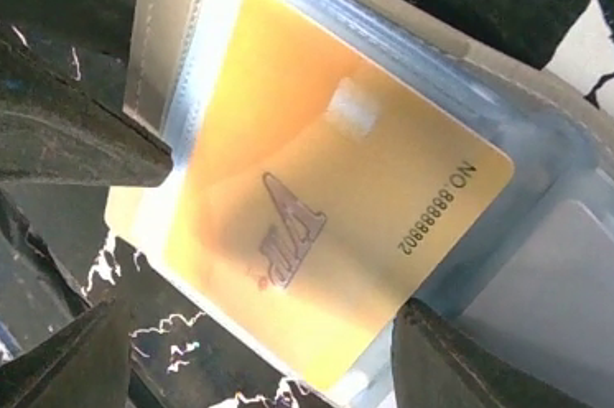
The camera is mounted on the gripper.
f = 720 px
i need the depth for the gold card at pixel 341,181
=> about 13.5 cm
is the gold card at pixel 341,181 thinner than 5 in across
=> yes
